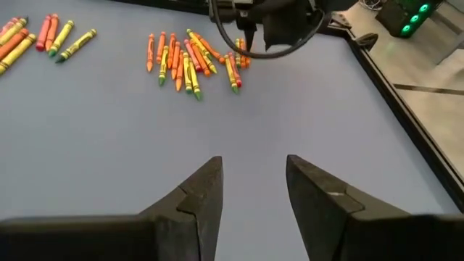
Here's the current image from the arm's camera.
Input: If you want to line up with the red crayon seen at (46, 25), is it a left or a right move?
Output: Horizontally, the red crayon seen at (46, 25) is offset from the gripper to the left.
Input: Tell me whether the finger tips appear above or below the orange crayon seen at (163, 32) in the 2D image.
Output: In the 2D image, the finger tips are below the orange crayon seen at (163, 32).
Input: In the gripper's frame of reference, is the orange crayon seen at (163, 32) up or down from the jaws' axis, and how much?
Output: Viewed through the wrist-mounted camera, the orange crayon seen at (163, 32) is displaced vertically from the gripper's boresight by 6.8 cm up.
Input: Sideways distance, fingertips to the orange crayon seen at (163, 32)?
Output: The lateral offset of the orange crayon seen at (163, 32) from the gripper fingertips is 12.9 cm left.
